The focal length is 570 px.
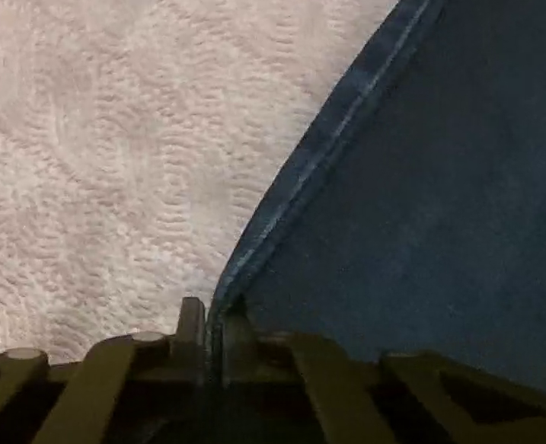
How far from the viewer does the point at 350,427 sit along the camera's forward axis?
0.073m

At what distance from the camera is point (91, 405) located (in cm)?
7.7

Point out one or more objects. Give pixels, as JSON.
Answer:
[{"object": "pink fleece blanket", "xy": [46, 54]}]

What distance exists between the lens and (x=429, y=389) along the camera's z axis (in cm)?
8.5

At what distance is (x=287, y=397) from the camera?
0.306ft

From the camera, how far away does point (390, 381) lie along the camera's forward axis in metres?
0.090
